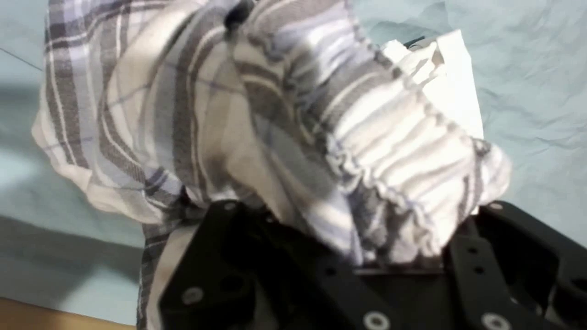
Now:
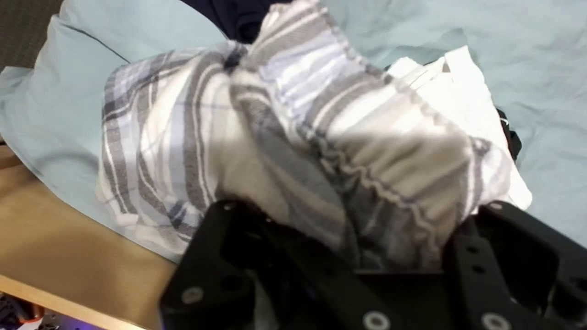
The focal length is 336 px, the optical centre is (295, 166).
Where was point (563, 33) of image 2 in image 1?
[528, 13]
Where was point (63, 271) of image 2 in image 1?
out of view
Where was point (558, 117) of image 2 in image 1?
[512, 100]
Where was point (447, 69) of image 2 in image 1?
[441, 60]
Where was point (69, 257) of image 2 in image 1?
out of view
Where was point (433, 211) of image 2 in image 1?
moved
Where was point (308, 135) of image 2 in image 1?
moved
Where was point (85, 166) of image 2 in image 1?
out of view
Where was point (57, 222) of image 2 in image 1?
out of view
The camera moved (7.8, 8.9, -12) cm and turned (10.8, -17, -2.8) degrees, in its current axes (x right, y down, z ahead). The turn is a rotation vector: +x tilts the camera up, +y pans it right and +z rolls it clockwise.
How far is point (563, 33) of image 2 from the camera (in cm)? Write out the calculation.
Same point in image 1: (528, 13)
Lens distortion: small
Corrected for the turn = (528, 13) rotated by (-10.8, 17, 2.8) degrees = (700, 67)
Parallax in x = 700 - 563 = 137 px
Pixels from centre = 700 - 295 = 405 px
Depth = (focal length * move right - pixels from centre * move ahead) / parallax = (336 * 7.8 - 405 * (-12)) / 137 = (2620.8 - (-4860)) / 137 = 7480.8 / 137 = 54.6 cm
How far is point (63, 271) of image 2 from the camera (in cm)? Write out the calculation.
Same point in image 1: out of view, so can't triangulate
Depth: about 39.3 cm
